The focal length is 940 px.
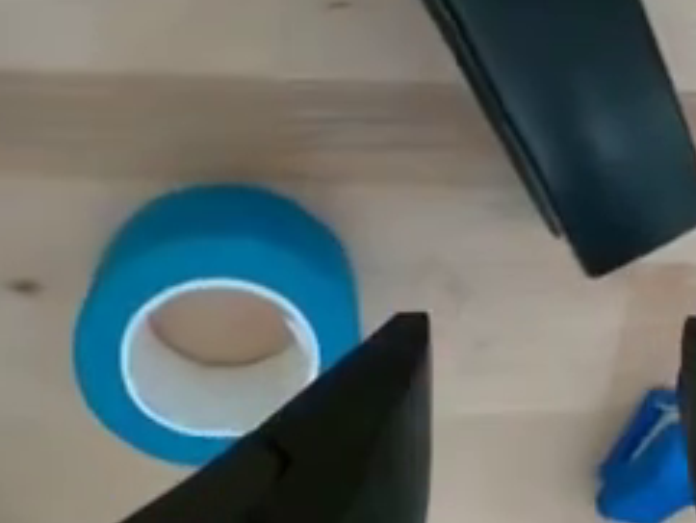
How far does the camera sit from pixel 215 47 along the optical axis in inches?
7.95

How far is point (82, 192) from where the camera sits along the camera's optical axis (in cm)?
21.9

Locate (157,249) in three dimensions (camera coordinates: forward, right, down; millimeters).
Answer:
(203, -39, -3)

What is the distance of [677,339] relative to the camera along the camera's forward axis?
0.25 metres

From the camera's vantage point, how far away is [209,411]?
8.97 inches

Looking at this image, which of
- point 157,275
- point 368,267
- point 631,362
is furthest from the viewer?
point 631,362

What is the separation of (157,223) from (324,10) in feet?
0.19

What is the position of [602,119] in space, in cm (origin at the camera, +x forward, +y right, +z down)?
(17.1, 4.8, -2.7)

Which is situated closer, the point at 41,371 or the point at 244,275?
the point at 244,275

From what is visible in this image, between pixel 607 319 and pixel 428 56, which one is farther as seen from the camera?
pixel 607 319

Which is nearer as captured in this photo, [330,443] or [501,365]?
[330,443]

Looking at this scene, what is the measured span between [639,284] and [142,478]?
0.14 metres

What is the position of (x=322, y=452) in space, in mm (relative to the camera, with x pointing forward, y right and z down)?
(74, -2, 14)

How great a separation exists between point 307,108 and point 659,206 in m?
0.08

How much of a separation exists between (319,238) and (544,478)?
109 mm

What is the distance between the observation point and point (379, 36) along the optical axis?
0.20 meters

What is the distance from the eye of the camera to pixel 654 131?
0.567 feet

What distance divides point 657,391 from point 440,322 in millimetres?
67

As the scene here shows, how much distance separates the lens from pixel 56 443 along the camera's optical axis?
10.09 inches

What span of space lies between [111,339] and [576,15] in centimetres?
11.8

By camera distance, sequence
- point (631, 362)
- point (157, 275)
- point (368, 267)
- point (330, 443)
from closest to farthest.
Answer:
1. point (330, 443)
2. point (157, 275)
3. point (368, 267)
4. point (631, 362)

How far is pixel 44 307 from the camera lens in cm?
23.5

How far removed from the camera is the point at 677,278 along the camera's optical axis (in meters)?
0.24
